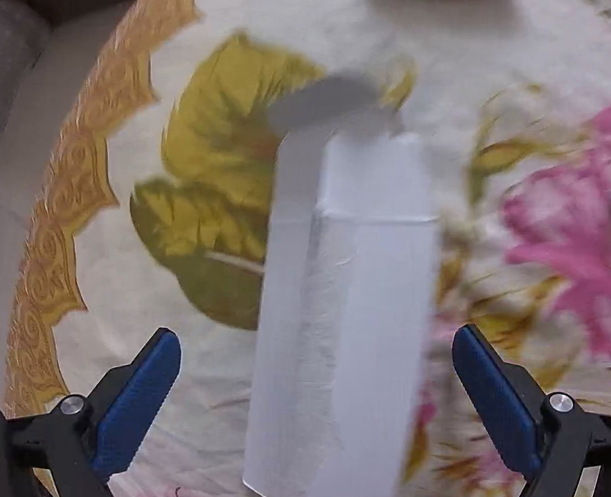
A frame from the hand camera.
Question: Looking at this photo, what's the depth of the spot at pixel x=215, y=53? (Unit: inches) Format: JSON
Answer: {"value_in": 6}

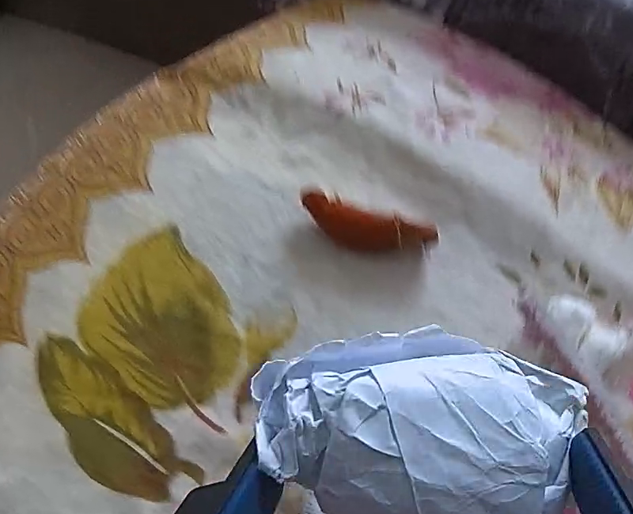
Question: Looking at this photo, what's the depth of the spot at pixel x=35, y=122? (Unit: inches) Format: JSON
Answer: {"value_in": 28}

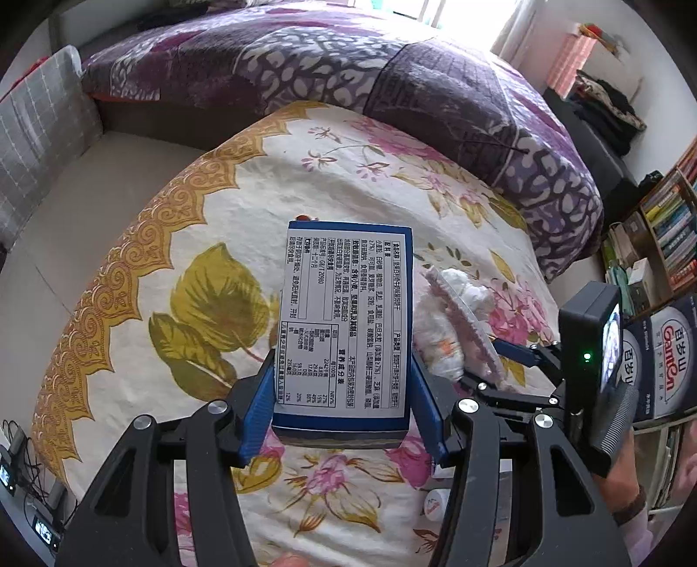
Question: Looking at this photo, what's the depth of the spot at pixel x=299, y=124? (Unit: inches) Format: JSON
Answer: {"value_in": 14}

